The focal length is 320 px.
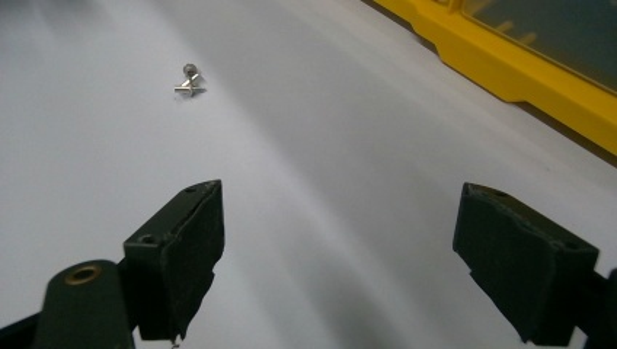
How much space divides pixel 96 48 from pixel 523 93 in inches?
12.59

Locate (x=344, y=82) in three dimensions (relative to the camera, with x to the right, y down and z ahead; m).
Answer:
(0.024, -0.061, 0.207)

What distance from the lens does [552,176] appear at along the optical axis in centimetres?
16.2

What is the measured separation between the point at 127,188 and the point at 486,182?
0.668 feet

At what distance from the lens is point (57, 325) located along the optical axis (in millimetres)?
50

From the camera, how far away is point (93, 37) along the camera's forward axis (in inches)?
10.90

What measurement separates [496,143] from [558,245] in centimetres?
12.6

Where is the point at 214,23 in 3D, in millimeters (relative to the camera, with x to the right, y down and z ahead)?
(-77, -124, 259)

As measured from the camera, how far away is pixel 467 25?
0.623 feet

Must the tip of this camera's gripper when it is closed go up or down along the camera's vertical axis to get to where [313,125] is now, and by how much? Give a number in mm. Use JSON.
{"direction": "up", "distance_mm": 36}

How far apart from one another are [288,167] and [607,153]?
17.0 centimetres

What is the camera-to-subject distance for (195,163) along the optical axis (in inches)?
7.52

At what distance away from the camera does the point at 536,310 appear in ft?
0.22

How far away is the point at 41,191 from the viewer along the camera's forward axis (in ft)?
0.65

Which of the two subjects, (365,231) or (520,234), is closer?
(520,234)

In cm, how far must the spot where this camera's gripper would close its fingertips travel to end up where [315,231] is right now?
5.3

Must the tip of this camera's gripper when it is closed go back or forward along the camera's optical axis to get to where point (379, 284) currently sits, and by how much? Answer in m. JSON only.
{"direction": "forward", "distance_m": 0.032}

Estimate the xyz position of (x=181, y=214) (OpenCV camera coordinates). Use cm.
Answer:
(-3.0, 1.0, 7.5)

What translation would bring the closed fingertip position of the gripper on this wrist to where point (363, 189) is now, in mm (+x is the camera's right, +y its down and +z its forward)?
(20, 2, 56)

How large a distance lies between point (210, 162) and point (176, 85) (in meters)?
0.08

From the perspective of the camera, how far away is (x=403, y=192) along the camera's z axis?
165 millimetres

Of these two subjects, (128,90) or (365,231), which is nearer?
(365,231)

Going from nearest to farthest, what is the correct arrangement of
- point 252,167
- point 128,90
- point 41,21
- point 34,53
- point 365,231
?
1. point 365,231
2. point 252,167
3. point 128,90
4. point 34,53
5. point 41,21

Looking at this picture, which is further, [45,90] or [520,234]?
[45,90]

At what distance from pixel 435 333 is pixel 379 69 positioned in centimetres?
15.7

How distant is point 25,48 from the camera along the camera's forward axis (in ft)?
0.92

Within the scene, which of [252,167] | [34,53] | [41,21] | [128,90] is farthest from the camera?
[41,21]
